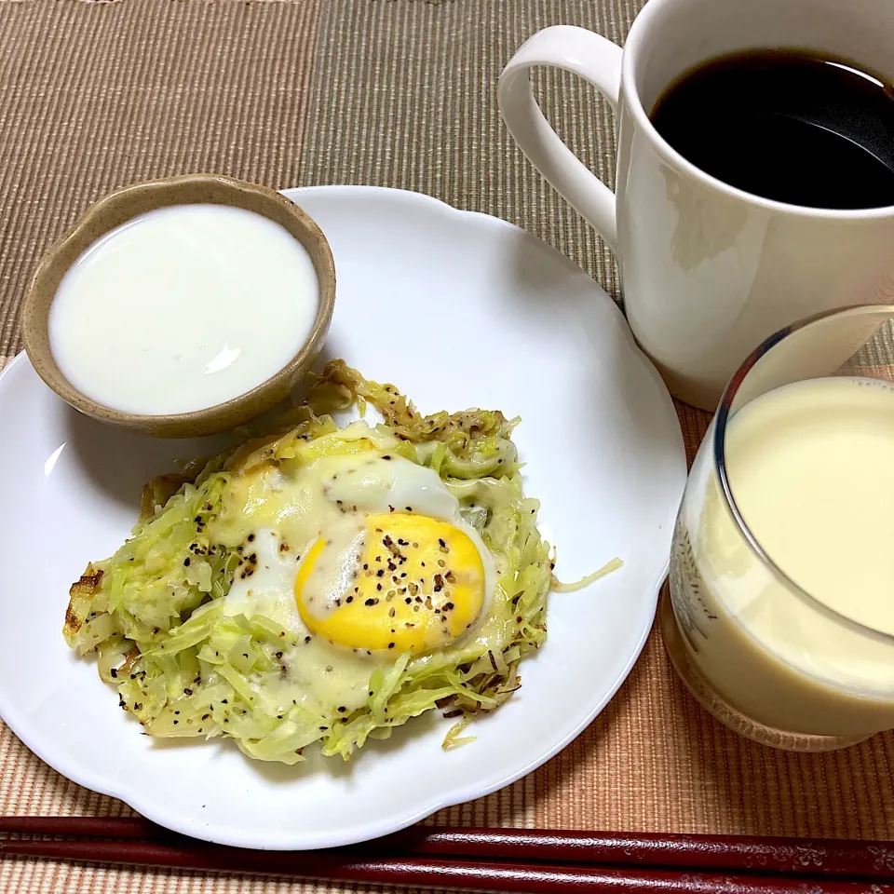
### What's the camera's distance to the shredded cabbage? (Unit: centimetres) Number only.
34.8

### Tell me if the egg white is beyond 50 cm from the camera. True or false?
false

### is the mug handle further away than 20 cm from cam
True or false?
true

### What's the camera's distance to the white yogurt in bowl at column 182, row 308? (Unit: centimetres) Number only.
39.3

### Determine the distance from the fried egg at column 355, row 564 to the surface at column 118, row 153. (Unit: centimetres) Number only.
20.8

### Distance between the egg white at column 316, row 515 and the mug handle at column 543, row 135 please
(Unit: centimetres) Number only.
12.8

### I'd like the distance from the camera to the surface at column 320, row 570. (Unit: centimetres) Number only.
35.2

